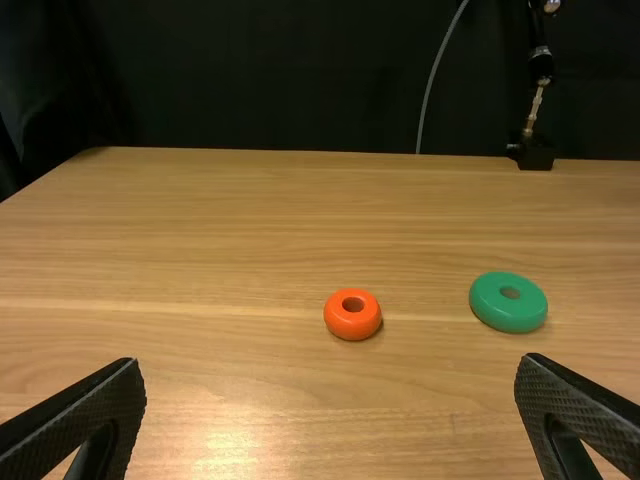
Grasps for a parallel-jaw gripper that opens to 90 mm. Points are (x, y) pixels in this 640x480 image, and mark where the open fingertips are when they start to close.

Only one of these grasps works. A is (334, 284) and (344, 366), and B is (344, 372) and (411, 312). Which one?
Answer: A

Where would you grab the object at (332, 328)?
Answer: [[310, 317], [393, 324]]

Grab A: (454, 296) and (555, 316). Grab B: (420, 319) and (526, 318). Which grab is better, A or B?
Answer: A

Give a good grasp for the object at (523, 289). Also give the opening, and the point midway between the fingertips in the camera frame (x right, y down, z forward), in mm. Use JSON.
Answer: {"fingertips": [[456, 289], [558, 326]], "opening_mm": 80, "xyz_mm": [146, 56, 314]}

